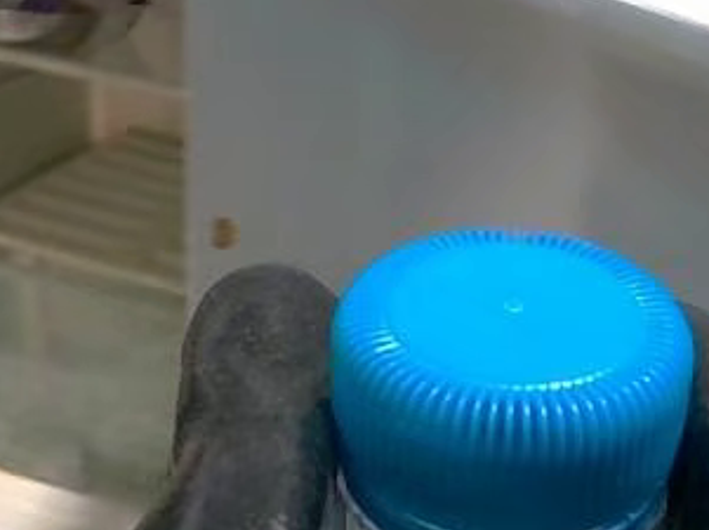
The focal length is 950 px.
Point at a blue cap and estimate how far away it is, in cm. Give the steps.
Pixel: (514, 366)
Endpoints: (333, 403), (686, 403)
Span in pixels = 686 - 333 = 353 px
Real span ≈ 2.7 cm
Distance from the camera = focal length × real span / span in pixels = 950 × 2.7 / 353 = 7.3 cm
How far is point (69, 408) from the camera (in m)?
0.834
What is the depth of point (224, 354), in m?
0.077
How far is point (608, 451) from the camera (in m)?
0.067
